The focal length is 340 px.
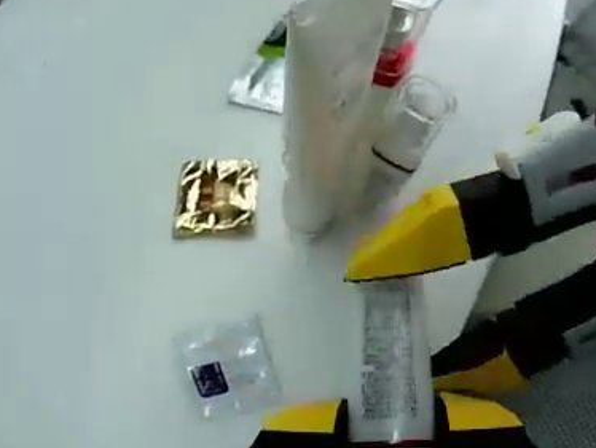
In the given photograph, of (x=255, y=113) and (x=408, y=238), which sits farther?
(x=255, y=113)

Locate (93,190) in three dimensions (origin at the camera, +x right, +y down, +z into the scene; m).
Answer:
(-0.178, -0.032, 0.250)

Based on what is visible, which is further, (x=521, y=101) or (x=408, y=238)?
(x=521, y=101)

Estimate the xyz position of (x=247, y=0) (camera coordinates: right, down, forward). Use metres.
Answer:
(-0.078, -0.270, 0.347)

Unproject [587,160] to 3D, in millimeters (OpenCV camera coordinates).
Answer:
(83, -22, 71)

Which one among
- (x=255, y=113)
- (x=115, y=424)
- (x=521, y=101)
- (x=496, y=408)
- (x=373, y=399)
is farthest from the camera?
(x=521, y=101)

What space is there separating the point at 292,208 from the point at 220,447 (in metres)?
0.162

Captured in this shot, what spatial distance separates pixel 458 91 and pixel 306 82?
0.952 ft

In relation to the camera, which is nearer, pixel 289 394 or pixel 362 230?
pixel 289 394

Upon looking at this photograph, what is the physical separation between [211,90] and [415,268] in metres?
0.260

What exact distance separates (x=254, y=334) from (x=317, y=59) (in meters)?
0.178

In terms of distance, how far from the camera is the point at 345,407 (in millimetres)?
98

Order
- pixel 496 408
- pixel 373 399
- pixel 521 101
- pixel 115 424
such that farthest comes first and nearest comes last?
pixel 521 101 > pixel 115 424 > pixel 373 399 > pixel 496 408

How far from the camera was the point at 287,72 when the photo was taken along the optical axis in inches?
3.31

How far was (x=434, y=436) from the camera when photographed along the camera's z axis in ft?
0.266

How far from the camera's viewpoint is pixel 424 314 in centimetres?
11.4

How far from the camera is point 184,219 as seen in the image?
0.796 ft

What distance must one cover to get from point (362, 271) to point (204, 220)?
6.21 inches

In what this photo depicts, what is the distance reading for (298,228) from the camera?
0.207 m

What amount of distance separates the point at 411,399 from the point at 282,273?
0.148 metres

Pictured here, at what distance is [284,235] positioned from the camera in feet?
0.792

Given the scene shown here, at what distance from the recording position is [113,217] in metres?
0.242

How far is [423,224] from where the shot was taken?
96 mm
